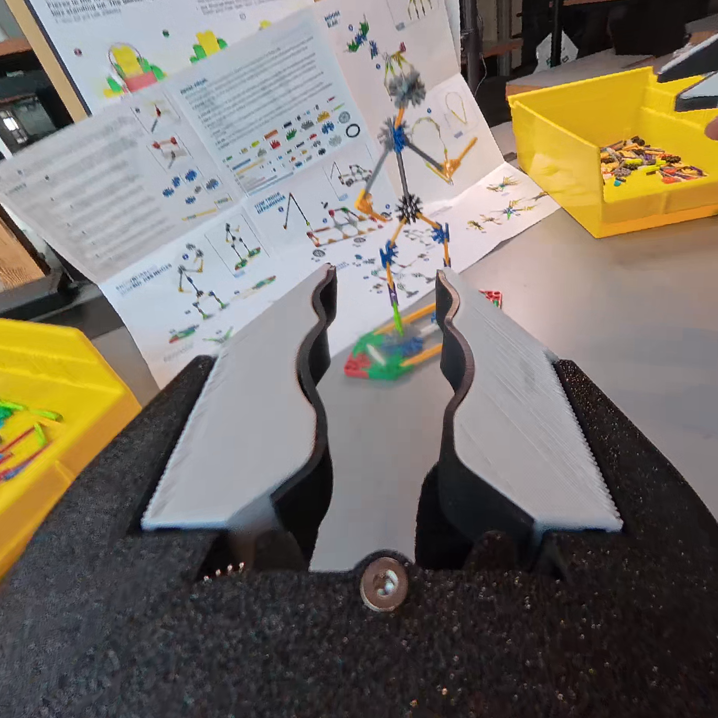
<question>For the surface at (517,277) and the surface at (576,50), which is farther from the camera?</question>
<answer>the surface at (576,50)</answer>
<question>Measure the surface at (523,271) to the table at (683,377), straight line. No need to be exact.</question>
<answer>18 cm</answer>
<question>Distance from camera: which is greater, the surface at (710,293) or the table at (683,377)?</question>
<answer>the surface at (710,293)</answer>
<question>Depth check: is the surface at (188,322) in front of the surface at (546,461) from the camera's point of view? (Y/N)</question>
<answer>N</answer>
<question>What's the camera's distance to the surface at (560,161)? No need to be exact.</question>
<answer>46 cm</answer>
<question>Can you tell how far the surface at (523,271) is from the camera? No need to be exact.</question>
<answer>42 cm</answer>
